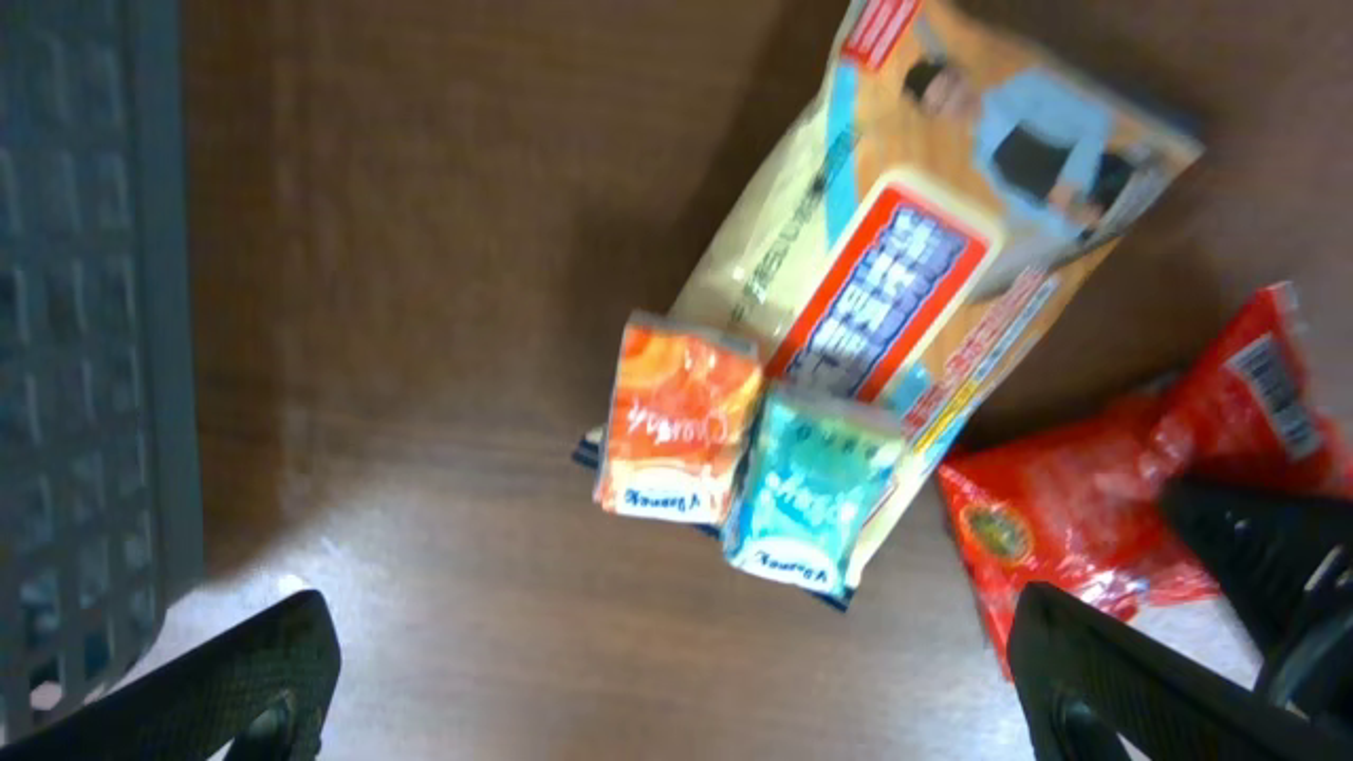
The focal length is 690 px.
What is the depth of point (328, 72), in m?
0.283
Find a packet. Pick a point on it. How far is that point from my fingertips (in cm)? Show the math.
Where the fingertips would meet: at (671, 625), depth ≈ 9.5 cm
Packet: at (688, 370), depth ≈ 24.9 cm
Ahead = object depth - fingertip depth = 24.9 - 9.5 = 15.4 cm
Right of the fingertips ≈ 0.4 cm
Down from the fingertips ≈ -3.8 cm
Straight-line distance = sqrt(ahead^2 + right^2 + down^2) = sqrt(15.4^2 + 0.4^2 + (-3.8)^2) = 15.9 cm
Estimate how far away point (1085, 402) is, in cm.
28.5
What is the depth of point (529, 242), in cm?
29.2
